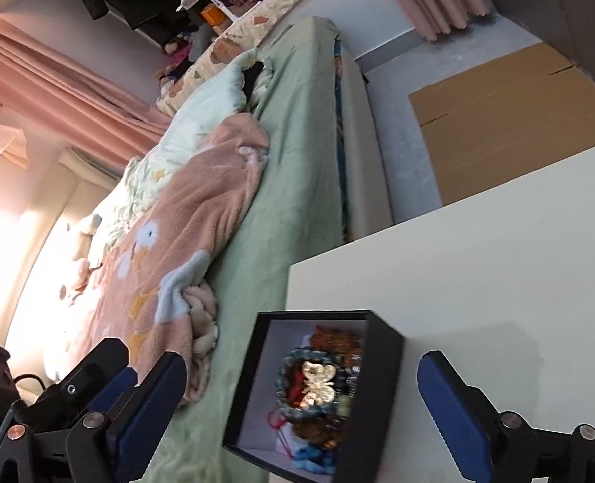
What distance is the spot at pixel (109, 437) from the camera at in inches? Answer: Estimated at 2.3 in.
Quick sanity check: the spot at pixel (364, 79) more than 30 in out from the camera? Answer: Yep
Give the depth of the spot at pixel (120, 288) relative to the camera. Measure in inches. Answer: 21.3 in or so.
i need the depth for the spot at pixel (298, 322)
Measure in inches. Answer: I'd say 9.3 in.
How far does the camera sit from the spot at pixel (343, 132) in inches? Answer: It's roughly 30.5 in from the lens.
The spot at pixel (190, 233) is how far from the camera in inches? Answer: Around 18.7 in.
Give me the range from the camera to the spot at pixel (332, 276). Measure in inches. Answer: That's 11.7 in.
